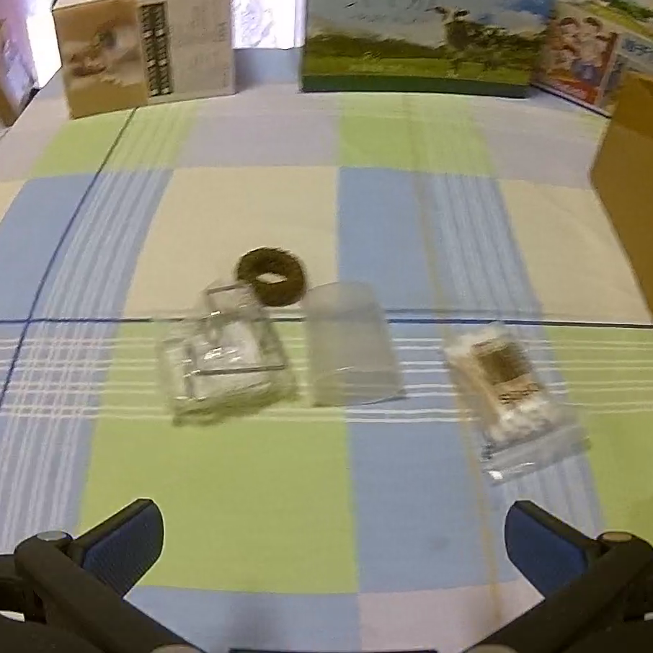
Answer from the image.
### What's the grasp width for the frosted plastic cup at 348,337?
~2.1 inches

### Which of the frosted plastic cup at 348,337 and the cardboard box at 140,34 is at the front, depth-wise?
the frosted plastic cup

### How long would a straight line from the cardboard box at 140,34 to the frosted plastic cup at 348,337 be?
~14.7 inches

